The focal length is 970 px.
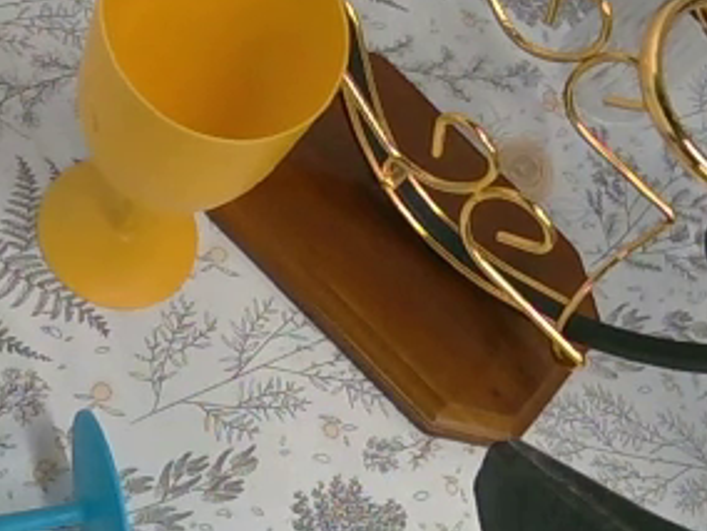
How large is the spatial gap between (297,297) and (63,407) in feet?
0.397

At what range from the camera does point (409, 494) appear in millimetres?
448

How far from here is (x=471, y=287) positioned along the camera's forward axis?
48.8 cm

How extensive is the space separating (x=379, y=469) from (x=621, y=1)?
0.337 m

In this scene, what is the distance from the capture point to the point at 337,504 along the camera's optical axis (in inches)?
17.00

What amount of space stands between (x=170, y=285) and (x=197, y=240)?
2.8cm

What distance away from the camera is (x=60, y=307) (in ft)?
1.350

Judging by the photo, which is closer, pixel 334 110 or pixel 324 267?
pixel 324 267

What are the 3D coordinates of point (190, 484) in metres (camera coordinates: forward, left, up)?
(0.406, 0.070, -0.094)

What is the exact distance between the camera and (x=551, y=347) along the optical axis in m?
0.492

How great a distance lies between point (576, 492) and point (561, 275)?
0.403 meters

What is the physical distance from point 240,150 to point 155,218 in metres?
0.159

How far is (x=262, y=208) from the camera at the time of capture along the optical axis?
458 mm

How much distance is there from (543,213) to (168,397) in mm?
218

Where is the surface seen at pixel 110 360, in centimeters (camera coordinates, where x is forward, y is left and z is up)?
(41.2, 10.6, -4.1)

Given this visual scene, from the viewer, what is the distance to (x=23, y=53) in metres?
0.450

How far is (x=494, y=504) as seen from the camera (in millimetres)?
145

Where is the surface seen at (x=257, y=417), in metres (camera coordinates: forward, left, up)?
(0.431, 0.043, -0.068)

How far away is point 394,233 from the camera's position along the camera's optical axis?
0.483 m

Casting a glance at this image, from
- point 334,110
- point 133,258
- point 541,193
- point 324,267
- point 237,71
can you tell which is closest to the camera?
point 237,71

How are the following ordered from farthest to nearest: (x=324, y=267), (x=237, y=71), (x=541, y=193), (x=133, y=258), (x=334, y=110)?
1. (x=541, y=193)
2. (x=334, y=110)
3. (x=324, y=267)
4. (x=133, y=258)
5. (x=237, y=71)

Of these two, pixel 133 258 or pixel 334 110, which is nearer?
pixel 133 258
